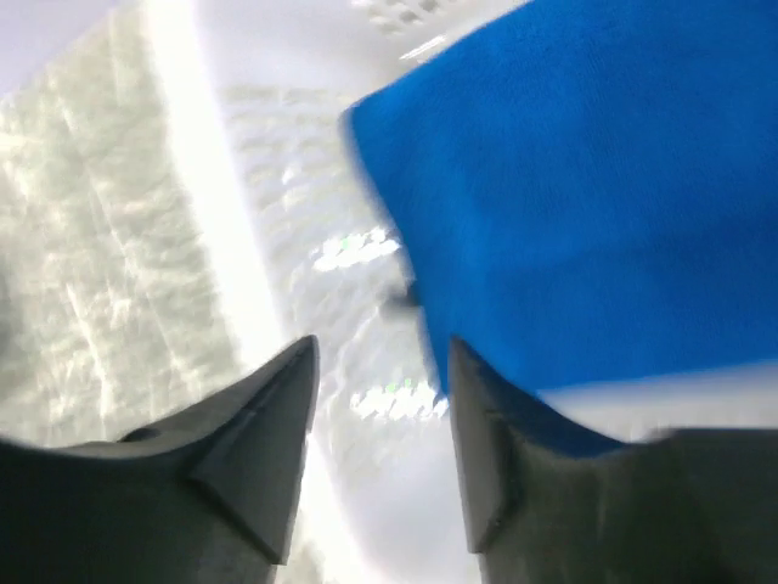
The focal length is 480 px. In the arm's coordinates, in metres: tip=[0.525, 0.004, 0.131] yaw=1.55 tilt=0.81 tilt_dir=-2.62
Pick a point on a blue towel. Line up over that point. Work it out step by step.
Blue towel: at (571, 170)
Going straight down, the gripper lands at: (462, 304)
Error right in the picture ≈ 0.042 m
Error up in the picture ≈ 0.056 m
Picture right, in the arm's axes = (cos(yaw), sin(yaw)) = (cos(1.55), sin(1.55)) = (0.021, 1.000)
Picture up, in the arm's axes = (-sin(yaw), cos(yaw)) = (-1.000, 0.021)
Move = error right × picture right + error up × picture up = 0.042 × (0.021, 1.000) + 0.056 × (-1.000, 0.021) = (-0.055, 0.043) m
Goal = tip + move = (0.525, 0.004) + (-0.055, 0.043) = (0.470, 0.047) m
Distance to move = √((-0.055)² + 0.043²) = 0.070 m
Lined up already (within 0.02 m)? 0.070 ≥ 0.02, so no
